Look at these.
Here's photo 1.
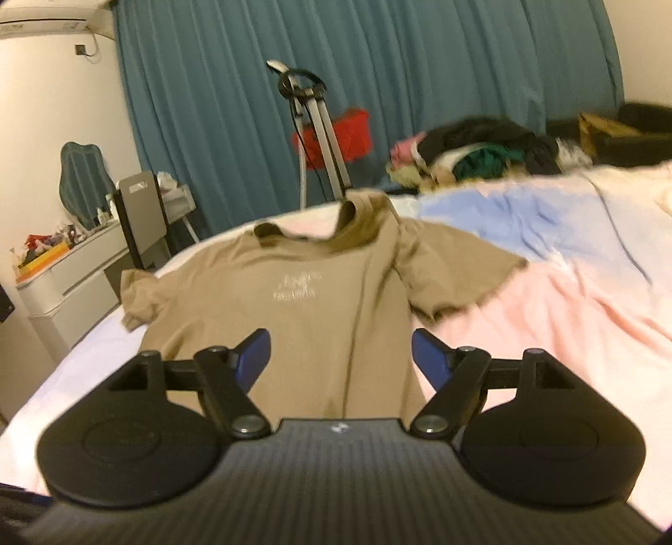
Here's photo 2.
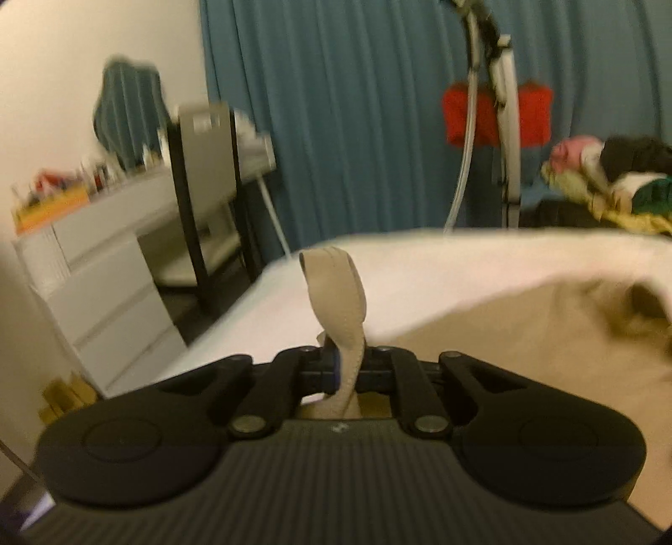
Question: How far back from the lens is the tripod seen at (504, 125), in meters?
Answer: 0.67

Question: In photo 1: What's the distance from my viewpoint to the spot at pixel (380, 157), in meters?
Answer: 1.53

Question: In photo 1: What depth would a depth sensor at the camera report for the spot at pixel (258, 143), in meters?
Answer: 1.58

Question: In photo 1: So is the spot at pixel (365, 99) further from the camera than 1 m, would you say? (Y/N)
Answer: Y.

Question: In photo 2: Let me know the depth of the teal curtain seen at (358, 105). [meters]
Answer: 1.22

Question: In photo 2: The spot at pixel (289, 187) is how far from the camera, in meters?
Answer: 1.51

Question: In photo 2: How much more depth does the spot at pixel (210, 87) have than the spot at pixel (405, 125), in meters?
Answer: 0.23

